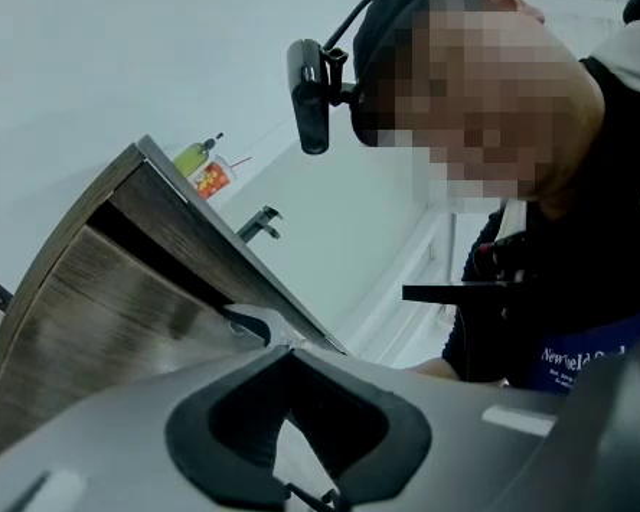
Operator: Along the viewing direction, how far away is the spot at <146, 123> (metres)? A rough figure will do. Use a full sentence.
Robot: The picture puts the spot at <146, 123> at a depth of 0.43 m.
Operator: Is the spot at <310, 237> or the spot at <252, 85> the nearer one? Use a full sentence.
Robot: Checking the spot at <310, 237> against the spot at <252, 85>, the one with less depth is the spot at <252, 85>.
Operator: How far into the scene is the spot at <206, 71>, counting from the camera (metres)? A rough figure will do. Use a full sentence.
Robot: The estimated depth of the spot at <206, 71> from the camera is 0.48 m.
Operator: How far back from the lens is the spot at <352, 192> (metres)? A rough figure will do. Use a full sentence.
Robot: From the viewpoint of this photo, the spot at <352, 192> is 1.34 m away.
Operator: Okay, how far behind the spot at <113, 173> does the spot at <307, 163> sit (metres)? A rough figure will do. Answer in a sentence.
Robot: The distance from the camera to the spot at <307, 163> minus the distance to the spot at <113, 173> comes out to 0.90 m.
